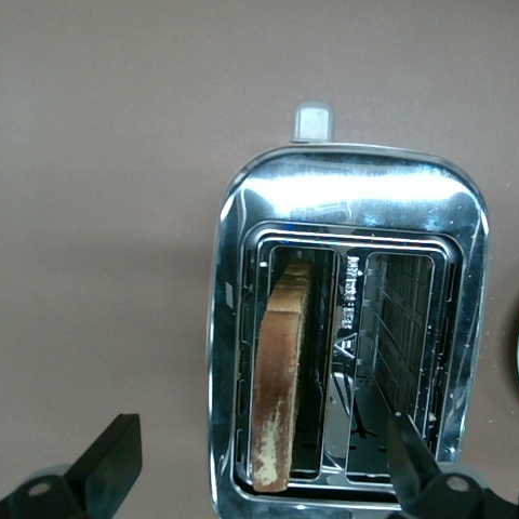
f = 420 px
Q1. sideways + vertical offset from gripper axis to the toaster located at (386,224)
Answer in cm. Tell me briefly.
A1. Shift 6.0 cm right and 7.8 cm up.

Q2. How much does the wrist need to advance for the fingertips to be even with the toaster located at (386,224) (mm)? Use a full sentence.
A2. In the gripper's forward direction, the gap from the tips to the toaster located at (386,224) measures 63 mm.

